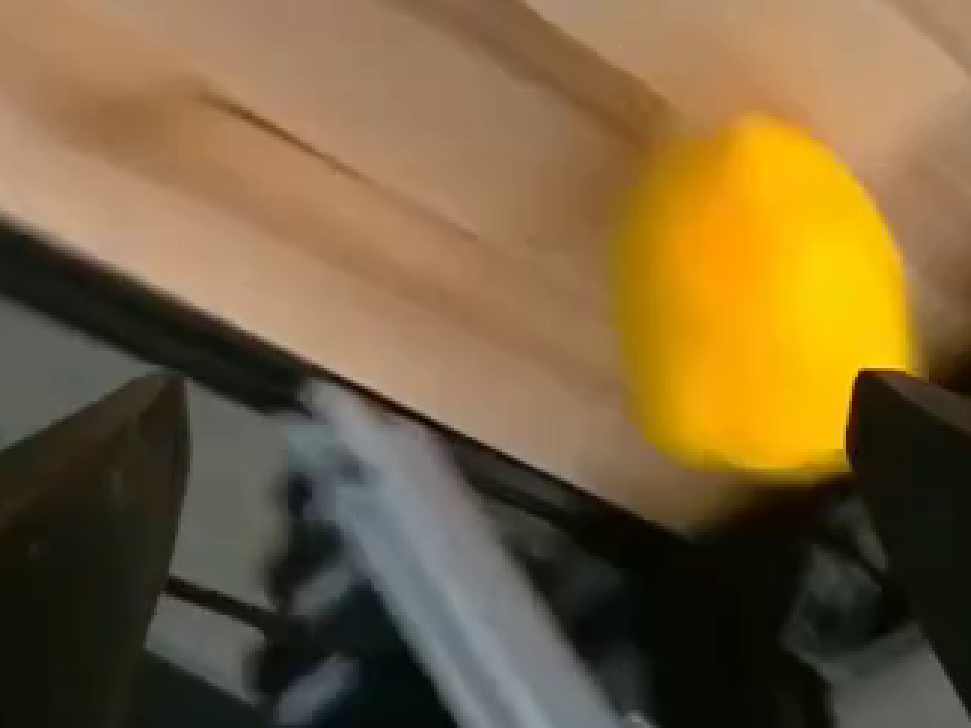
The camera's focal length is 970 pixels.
On which side, left or right, of the fingers is the yellow fruit?
Answer:
Right
Checking: how far is the yellow fruit from my camera right now? No need to be exact.
Answer:
About 16 centimetres
